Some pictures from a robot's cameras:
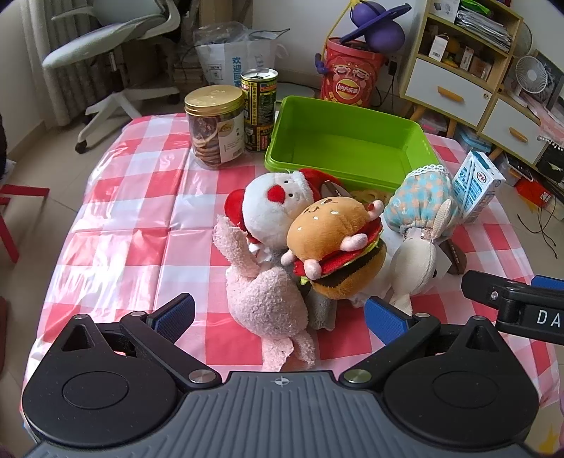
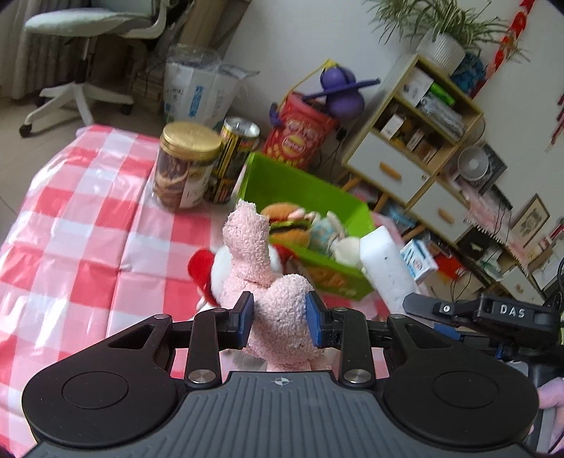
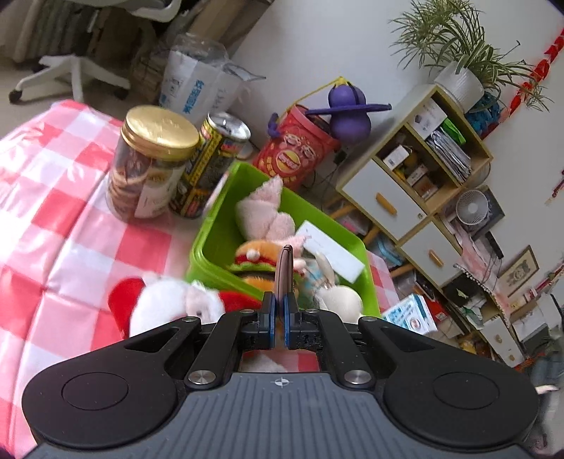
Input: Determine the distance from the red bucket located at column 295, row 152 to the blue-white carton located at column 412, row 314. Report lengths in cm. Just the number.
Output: 85.3
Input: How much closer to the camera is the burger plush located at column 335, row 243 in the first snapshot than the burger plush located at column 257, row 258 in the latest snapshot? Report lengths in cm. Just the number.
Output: 7.0
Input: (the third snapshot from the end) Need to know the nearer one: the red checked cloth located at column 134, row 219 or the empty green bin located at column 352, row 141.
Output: red checked cloth
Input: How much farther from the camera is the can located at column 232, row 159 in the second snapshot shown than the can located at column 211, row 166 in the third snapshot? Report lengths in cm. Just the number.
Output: 8.4
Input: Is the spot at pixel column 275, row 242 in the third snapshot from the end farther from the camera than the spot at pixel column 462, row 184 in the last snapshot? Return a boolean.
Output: False
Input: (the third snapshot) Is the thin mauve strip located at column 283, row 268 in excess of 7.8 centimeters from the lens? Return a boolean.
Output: True
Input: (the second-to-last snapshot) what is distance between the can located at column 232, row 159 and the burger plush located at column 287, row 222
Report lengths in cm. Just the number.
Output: 11.9
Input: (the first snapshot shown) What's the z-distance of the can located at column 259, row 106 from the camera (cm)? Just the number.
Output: 34.3
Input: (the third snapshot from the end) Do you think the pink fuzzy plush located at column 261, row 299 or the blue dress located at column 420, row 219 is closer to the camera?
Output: pink fuzzy plush
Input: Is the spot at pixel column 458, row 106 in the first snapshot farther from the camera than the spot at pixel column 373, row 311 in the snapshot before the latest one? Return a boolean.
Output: True
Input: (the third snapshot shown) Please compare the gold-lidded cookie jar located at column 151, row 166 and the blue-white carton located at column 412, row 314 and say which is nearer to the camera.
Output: gold-lidded cookie jar
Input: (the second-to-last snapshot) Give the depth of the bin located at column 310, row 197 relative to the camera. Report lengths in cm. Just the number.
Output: 49.9
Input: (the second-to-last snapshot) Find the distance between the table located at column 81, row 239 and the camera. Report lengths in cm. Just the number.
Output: 25.4
